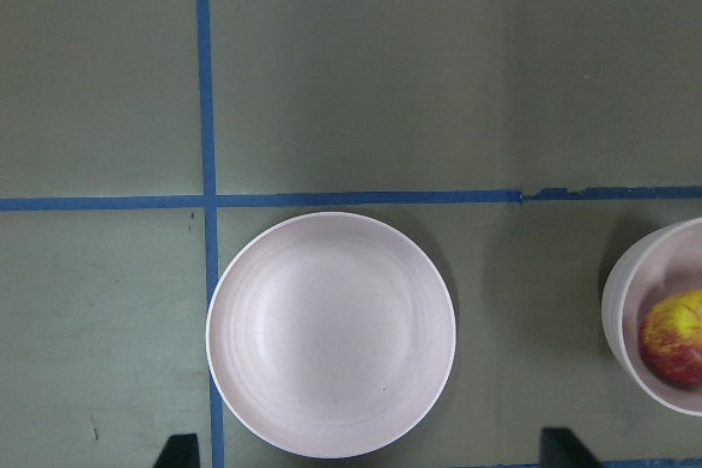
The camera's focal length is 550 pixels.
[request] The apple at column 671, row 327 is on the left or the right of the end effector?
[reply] Right
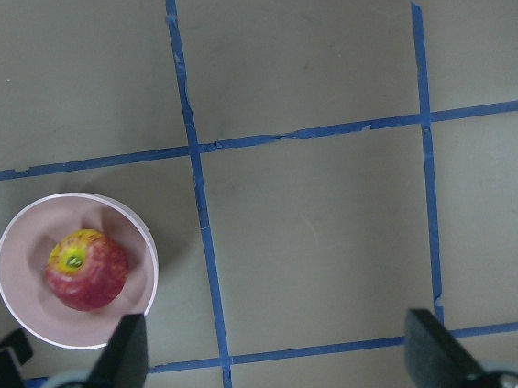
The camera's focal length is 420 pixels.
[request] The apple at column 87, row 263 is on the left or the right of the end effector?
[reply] Left
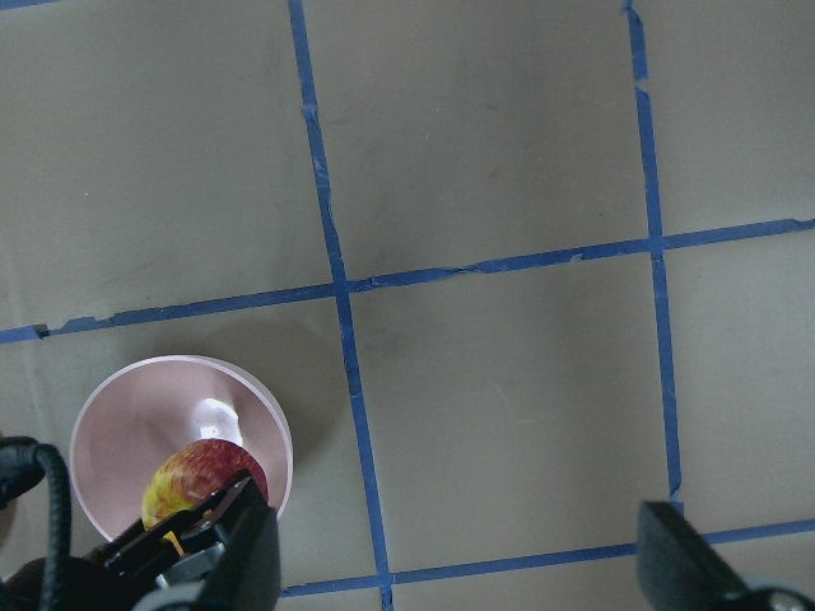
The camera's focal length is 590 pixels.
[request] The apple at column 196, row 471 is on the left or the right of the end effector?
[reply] Left
